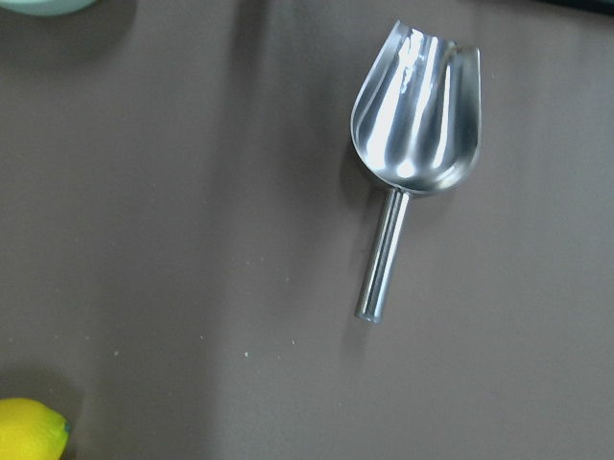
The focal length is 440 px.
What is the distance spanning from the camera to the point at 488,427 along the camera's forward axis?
35.5cm

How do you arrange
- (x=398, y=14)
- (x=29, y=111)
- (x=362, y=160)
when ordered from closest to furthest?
(x=362, y=160), (x=29, y=111), (x=398, y=14)

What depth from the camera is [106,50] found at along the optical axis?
345mm

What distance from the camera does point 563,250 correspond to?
36.7 centimetres

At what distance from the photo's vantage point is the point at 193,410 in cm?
33.7

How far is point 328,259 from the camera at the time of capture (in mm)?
351

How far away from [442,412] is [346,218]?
0.566ft

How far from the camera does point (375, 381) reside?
34.9cm

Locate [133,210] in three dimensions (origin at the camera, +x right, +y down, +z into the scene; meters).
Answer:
(-0.134, -0.014, 0.341)

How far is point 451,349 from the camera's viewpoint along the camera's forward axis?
0.355 metres

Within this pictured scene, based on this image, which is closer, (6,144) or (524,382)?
(6,144)

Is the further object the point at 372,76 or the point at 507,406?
the point at 507,406

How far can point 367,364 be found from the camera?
349 millimetres

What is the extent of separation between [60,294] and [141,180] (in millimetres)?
104

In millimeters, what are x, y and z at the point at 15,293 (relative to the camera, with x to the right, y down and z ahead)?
(-219, 49, 331)

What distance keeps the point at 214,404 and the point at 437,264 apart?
20.7cm

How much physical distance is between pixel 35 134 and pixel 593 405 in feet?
1.618

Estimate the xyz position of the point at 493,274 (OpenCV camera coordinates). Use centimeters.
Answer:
(15.1, 3.7, 36.1)

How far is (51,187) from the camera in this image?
1.104 feet

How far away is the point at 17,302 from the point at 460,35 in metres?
0.407

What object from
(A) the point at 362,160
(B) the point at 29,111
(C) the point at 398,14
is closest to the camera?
(A) the point at 362,160

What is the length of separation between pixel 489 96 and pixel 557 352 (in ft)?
0.715
